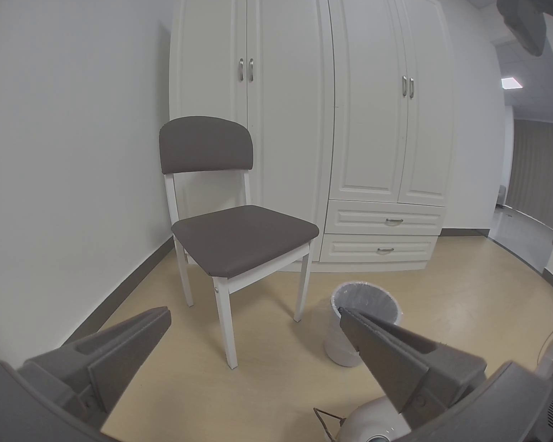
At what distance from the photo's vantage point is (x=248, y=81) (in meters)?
0.716

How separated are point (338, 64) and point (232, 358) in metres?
1.253

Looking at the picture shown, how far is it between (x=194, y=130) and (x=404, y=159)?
0.990 metres

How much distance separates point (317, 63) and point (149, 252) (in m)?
1.356

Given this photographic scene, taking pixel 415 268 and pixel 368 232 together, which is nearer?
pixel 368 232

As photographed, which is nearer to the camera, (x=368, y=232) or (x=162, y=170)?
(x=162, y=170)

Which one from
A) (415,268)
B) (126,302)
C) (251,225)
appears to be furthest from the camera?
(415,268)

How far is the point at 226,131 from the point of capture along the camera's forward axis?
670 mm

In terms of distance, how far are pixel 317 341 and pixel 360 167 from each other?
0.803m

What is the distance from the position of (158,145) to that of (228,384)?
1.288 meters

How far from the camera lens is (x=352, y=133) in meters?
0.808

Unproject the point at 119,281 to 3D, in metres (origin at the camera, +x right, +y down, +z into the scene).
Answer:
(-0.759, 0.301, 0.690)

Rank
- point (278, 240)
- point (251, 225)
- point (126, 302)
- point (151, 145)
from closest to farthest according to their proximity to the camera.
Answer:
1. point (278, 240)
2. point (251, 225)
3. point (126, 302)
4. point (151, 145)

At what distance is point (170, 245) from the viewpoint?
1.199 meters

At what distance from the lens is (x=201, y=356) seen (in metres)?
0.541

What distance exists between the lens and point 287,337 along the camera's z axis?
664 millimetres

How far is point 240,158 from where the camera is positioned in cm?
73.2

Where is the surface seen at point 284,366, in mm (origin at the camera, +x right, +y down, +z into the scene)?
(40, 503, 547)

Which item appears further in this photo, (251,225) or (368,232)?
(368,232)

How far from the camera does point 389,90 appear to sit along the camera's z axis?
28.56 inches

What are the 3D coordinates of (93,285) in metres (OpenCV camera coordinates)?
(-0.755, 0.276, 0.525)

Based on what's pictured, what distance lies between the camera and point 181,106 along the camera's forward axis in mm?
742

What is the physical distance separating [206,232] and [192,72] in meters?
0.791
